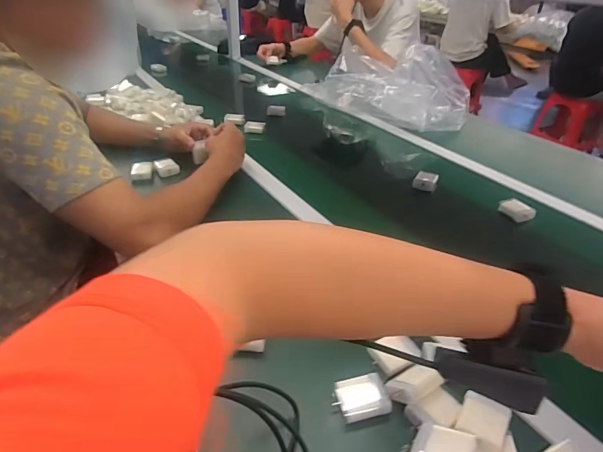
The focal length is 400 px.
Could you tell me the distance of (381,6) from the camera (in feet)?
5.512

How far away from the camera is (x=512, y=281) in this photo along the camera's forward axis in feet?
0.820

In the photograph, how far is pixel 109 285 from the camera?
189 mm

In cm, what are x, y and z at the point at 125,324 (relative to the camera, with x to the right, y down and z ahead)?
(-7.4, 4.1, 17.0)

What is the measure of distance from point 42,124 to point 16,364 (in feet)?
1.578

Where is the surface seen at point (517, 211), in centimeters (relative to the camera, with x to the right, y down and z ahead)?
(39.7, -2.6, 74.2)

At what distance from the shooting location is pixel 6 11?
0.666 m

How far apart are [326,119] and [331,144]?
673 mm

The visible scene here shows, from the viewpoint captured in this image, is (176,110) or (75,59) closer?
(75,59)

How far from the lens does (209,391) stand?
182 millimetres

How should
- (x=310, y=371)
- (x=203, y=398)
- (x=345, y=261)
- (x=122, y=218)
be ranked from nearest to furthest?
(x=203, y=398)
(x=345, y=261)
(x=310, y=371)
(x=122, y=218)

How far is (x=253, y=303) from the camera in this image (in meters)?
0.208

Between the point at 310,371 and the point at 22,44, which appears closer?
the point at 310,371

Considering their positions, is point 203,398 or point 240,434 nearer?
point 203,398

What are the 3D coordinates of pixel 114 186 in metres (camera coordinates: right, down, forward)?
(-0.267, -0.056, 0.575)

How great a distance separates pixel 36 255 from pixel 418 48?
108.7cm

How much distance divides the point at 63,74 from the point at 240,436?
0.791 meters

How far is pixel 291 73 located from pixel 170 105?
77.3cm

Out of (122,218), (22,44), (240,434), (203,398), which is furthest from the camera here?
(22,44)

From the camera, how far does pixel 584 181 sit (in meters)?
1.007

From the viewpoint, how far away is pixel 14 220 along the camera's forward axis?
0.627 metres

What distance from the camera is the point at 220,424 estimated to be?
39.1 centimetres

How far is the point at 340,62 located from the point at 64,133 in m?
0.958
